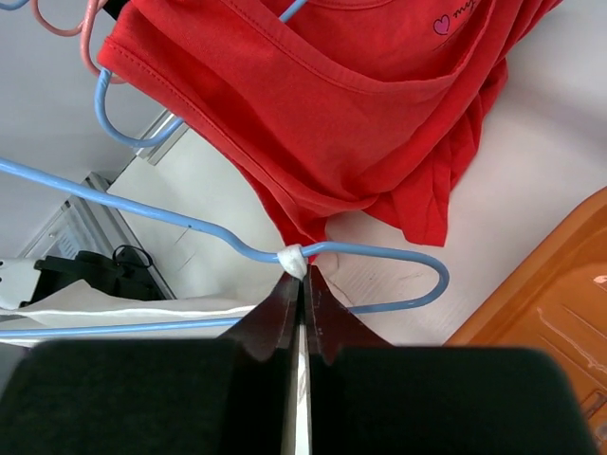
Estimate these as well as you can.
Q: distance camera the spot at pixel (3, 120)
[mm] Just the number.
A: 539
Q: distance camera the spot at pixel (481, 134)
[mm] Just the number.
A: 413
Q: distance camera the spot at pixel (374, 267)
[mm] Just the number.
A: 413
